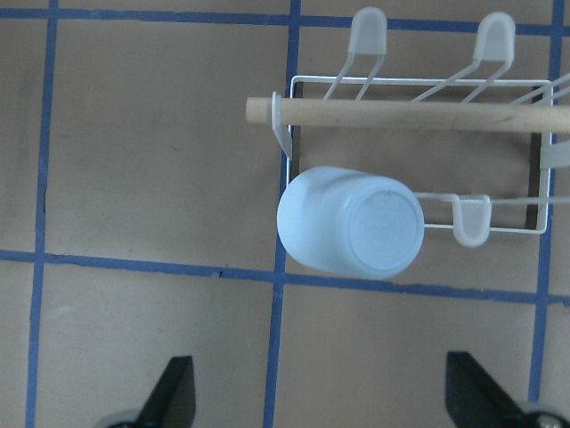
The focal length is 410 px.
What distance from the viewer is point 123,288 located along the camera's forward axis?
40.0cm

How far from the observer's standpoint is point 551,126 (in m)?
0.21

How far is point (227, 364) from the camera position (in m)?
0.39

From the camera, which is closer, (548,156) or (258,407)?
(548,156)

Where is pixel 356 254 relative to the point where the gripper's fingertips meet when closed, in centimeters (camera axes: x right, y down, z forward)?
(2.5, -3.7, 6.4)

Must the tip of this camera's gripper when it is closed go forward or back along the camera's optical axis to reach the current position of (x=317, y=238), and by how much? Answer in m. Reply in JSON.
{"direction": "forward", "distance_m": 0.085}

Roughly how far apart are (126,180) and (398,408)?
0.34 meters

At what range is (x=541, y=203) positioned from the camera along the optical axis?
368 mm

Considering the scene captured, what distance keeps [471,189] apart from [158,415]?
1.120 feet

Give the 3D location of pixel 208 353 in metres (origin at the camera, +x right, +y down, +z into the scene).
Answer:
(-0.078, 0.136, 0.395)

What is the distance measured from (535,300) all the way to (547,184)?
105 mm

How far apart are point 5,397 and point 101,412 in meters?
0.10

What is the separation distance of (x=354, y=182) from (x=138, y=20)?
0.966 feet

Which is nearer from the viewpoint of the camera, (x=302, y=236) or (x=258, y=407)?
(x=302, y=236)

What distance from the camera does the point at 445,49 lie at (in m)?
0.38

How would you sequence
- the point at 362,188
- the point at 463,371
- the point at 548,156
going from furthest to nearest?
1. the point at 548,156
2. the point at 362,188
3. the point at 463,371

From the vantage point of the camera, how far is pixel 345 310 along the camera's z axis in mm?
385

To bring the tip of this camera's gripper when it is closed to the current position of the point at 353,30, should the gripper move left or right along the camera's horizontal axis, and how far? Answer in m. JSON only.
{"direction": "right", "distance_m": 0.023}

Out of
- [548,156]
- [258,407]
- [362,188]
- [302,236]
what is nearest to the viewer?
[362,188]

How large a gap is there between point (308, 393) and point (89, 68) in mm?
376

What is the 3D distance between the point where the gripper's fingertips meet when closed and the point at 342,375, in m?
0.25

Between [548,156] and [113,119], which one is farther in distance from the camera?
[113,119]

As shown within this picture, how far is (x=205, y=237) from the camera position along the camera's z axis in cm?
39.3

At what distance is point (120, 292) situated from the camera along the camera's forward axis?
400mm

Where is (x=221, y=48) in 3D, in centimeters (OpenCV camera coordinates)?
(-6.5, -15.4, 38.9)

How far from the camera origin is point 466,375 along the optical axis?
129 mm

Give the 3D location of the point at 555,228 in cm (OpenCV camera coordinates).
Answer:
(23.9, 1.6, 36.9)
